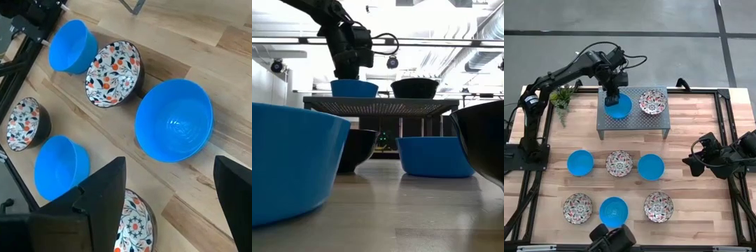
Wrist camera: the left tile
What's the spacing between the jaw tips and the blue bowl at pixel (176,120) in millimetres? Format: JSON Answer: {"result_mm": 255}
